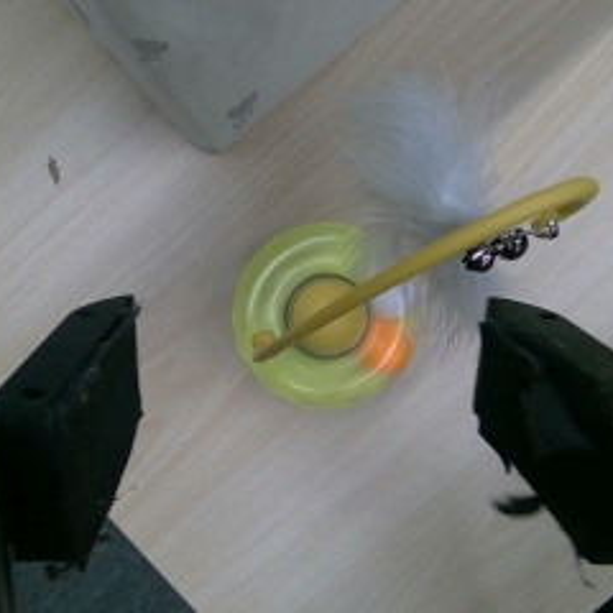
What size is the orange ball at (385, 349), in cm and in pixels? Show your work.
Actual size ≈ 2.5 cm
Endpoints: (375, 371), (399, 323)
Size in pixels = √((399 − 375)² + (371 − 323)²) = 54 px
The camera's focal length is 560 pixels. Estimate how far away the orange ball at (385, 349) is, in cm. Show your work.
Distance = focal length × actual size ÷ size in pixels = 560 × 2.5 ÷ 54 = 25.9 cm
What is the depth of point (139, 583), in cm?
97.9
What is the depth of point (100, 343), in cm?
8.6
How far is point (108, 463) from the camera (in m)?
0.086
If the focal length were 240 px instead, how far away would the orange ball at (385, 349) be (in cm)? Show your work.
Distance = focal length × actual size ÷ size in pixels = 240 × 2.5 ÷ 54 = 11.1 cm
